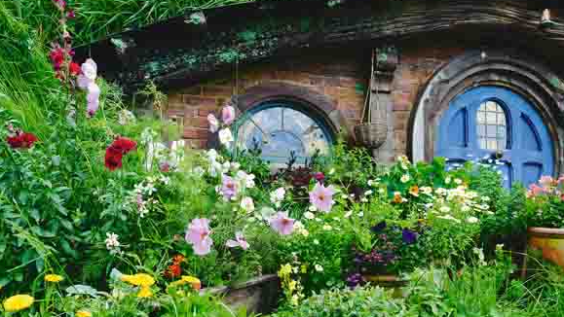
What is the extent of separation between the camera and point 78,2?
5.77 m

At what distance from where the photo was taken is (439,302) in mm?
3010

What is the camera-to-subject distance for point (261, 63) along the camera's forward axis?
239 inches

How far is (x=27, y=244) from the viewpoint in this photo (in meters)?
2.55

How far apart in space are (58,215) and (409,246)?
2155 mm

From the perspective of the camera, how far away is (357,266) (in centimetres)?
353

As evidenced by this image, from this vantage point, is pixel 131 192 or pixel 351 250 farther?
pixel 351 250

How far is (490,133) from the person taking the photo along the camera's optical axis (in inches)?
270

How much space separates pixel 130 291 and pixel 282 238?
1.40 metres

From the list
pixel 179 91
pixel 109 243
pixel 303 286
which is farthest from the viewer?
pixel 179 91

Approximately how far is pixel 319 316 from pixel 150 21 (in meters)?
4.11

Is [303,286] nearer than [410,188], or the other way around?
[303,286]

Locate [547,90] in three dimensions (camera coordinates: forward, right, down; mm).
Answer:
(6829, 3550, -905)

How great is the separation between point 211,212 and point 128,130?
1.00 m

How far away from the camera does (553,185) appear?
4.51m

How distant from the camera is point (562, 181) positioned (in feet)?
15.4

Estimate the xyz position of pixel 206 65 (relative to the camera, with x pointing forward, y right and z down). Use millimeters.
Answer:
(5615, -786, -971)

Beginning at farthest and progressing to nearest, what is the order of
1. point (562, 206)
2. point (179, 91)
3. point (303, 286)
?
point (179, 91), point (562, 206), point (303, 286)

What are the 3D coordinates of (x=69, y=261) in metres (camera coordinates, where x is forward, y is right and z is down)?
(2.85, -1.10, 0.53)

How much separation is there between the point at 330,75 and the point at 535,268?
3235 mm

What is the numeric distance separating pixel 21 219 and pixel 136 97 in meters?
3.12

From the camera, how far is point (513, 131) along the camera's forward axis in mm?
6817

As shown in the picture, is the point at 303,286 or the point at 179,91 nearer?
the point at 303,286
